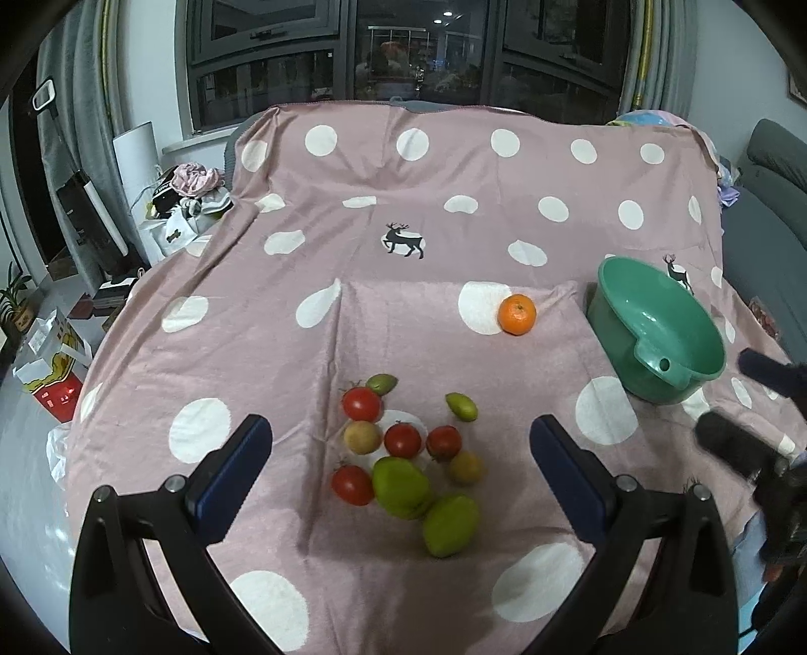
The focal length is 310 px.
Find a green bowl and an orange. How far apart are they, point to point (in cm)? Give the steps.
Green bowl: pixel (629, 324), depth ≈ 23.6 cm
Orange: pixel (517, 310), depth ≈ 31.8 cm
Offset across the image ≈ 9.2 cm
Depth offset = 31.8 - 23.6 = 8.2 cm
Straight-line distance = √(offset across the image² + depth offset²) = √(9.2² + 8.2²) = 12.3 cm
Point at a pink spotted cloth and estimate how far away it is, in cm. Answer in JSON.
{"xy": [312, 292], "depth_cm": 36.9}
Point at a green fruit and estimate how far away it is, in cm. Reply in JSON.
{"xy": [452, 519], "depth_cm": 16.8}
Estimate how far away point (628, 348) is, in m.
0.242
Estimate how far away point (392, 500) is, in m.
0.181
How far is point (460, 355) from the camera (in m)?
0.312
